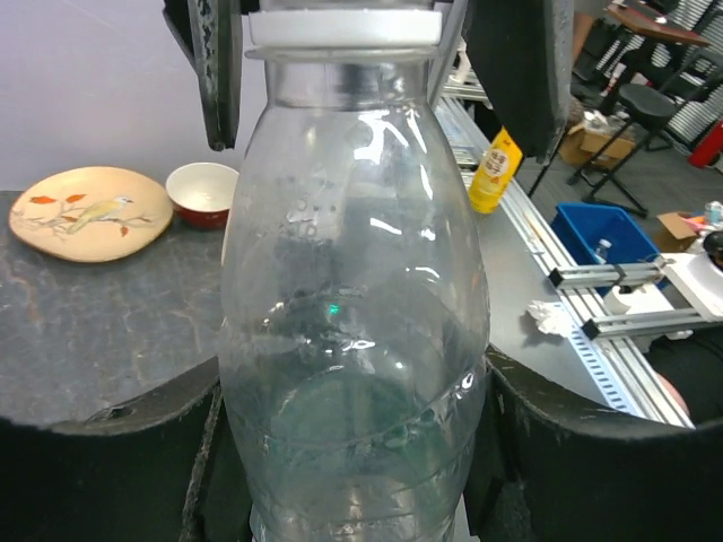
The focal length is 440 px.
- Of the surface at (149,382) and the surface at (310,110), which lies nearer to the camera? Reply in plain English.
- Looks like the surface at (310,110).
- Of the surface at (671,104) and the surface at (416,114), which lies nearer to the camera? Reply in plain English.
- Looks like the surface at (416,114).
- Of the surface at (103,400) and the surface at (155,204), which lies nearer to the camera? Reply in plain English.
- Looks like the surface at (103,400).
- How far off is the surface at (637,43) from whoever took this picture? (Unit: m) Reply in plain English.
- It's roughly 3.445m from the lens.
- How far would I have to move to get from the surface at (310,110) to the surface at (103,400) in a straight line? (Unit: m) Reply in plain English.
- Roughly 0.521m.
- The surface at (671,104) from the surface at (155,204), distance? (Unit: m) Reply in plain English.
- That's roughly 2.829m.
